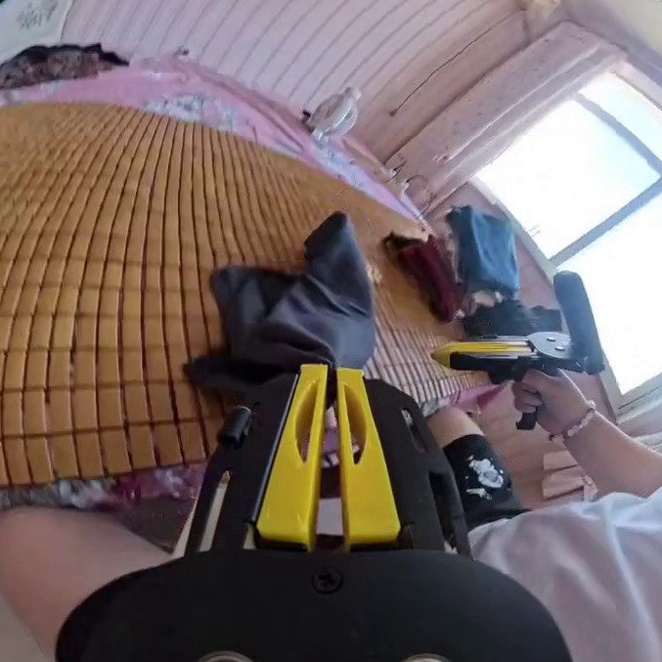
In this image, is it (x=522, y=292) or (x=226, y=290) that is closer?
(x=226, y=290)

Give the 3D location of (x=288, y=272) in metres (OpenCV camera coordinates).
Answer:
(-0.083, -0.118, 0.543)

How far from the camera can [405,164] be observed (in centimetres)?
241.5

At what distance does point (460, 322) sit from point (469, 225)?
1.289 ft

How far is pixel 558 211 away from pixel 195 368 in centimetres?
269.4

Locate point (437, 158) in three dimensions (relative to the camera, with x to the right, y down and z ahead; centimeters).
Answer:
(96.0, -161.7, 218.8)

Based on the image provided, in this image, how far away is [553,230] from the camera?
5.754 feet

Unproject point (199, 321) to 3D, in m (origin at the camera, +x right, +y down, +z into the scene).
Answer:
(-0.184, -0.017, 0.365)

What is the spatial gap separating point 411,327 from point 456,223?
43.4 cm

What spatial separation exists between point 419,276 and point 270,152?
700 mm

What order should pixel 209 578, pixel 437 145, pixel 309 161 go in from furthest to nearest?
pixel 437 145
pixel 309 161
pixel 209 578

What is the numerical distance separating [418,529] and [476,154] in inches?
105.58

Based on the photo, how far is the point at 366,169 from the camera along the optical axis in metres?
1.617

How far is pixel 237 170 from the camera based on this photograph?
2.230ft

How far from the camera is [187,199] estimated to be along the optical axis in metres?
0.494

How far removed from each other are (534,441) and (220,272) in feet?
7.342

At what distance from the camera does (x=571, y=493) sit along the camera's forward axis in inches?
43.16

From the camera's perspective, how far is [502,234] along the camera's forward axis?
0.915m

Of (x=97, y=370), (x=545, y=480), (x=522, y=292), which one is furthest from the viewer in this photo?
(x=522, y=292)

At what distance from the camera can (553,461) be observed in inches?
52.71

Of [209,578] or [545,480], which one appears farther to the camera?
[545,480]

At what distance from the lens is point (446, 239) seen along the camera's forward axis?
0.888 m

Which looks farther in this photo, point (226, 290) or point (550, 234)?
point (550, 234)
